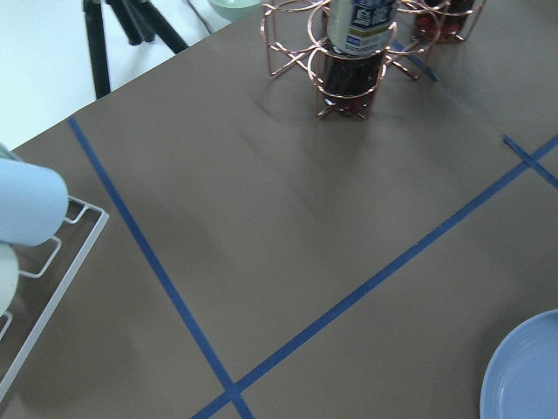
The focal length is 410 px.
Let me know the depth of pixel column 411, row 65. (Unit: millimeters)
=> 445 millimeters
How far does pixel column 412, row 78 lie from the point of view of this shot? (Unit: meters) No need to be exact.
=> 0.44 meters
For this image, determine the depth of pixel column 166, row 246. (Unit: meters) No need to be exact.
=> 0.38 meters
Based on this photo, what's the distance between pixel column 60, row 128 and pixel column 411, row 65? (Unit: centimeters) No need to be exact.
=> 39 centimeters
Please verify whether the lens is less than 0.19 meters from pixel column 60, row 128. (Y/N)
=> N
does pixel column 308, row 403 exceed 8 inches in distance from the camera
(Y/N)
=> Y
